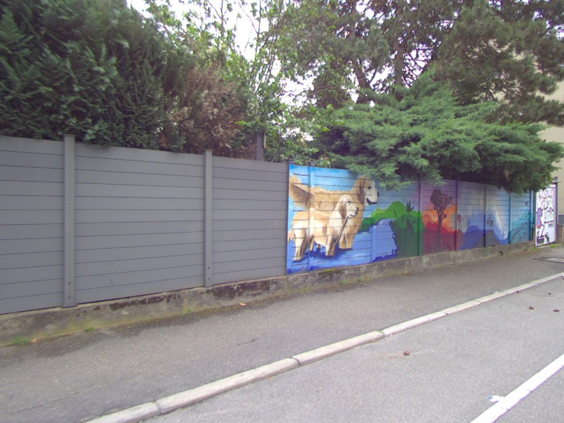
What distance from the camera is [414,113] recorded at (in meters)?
8.68

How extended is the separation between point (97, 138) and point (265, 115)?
267 cm

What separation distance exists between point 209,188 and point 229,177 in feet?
1.29

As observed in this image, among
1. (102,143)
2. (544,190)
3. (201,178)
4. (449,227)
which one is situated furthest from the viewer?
(544,190)

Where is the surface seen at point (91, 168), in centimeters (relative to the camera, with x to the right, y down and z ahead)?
(-223, -49, 482)

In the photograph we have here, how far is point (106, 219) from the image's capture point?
194 inches

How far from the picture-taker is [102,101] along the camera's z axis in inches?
189

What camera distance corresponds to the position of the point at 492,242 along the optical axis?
39.6 feet

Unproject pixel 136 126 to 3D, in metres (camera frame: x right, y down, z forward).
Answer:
(-1.86, -1.05, 5.25)

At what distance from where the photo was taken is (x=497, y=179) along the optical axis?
438 inches

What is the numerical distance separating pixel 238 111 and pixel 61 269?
3.65 m

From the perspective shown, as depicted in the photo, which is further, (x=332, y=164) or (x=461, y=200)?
(x=461, y=200)

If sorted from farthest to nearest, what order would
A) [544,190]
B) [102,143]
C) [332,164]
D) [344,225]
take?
[544,190] > [332,164] > [344,225] > [102,143]

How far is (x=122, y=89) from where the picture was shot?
4.93 metres

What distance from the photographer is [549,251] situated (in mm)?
13155

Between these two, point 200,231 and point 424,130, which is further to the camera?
point 424,130

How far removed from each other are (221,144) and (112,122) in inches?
65.1

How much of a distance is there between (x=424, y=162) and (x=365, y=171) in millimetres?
1075

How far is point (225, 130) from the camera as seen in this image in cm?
597

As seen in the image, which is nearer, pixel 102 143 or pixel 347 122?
pixel 102 143

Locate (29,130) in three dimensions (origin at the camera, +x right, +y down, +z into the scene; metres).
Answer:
(-2.75, -0.85, 4.48)

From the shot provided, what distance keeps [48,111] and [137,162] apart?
3.60ft

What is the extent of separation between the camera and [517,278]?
865 cm
